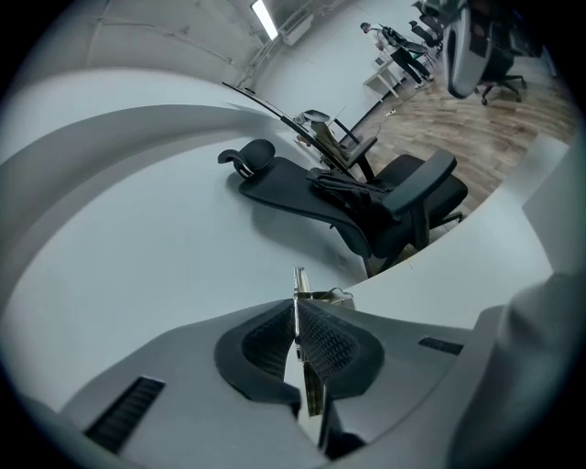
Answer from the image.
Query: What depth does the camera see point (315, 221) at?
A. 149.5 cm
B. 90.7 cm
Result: B
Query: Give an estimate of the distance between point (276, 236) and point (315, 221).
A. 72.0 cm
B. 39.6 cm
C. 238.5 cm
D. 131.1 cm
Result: B
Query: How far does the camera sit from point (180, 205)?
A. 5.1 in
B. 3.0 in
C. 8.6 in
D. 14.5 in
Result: D
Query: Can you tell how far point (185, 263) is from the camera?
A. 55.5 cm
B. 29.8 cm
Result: B
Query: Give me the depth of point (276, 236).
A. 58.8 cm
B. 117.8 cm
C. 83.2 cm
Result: A
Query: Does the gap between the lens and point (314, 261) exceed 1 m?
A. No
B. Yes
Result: A
